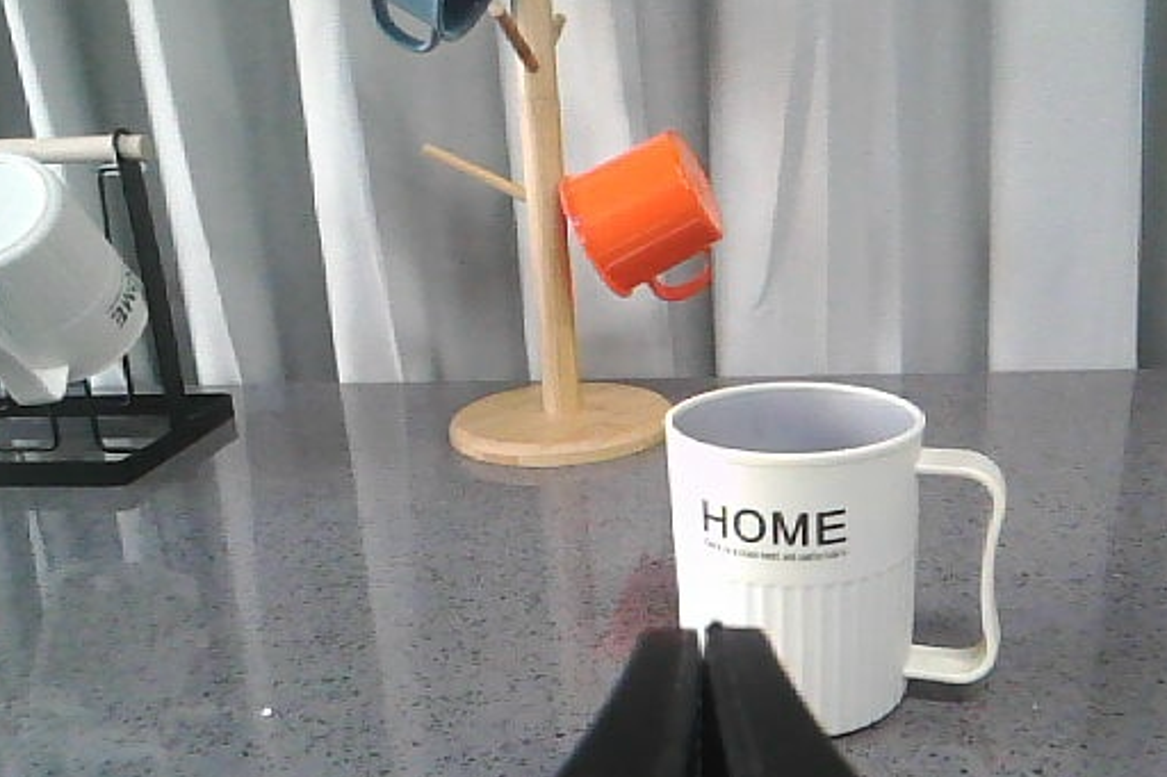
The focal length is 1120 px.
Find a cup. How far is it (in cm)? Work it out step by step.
Position in the image: (58, 299)
Endpoints: (61, 183), (61, 395)
Size in the image = 395 - 183 = 212 px
Real size ≈ 11.3 cm
Depth = focal length × real size / size in the image = 1120 × 11.3 / 212 = 59.7 cm
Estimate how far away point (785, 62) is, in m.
0.69
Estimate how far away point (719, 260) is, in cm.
75.5
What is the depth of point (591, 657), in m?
0.41
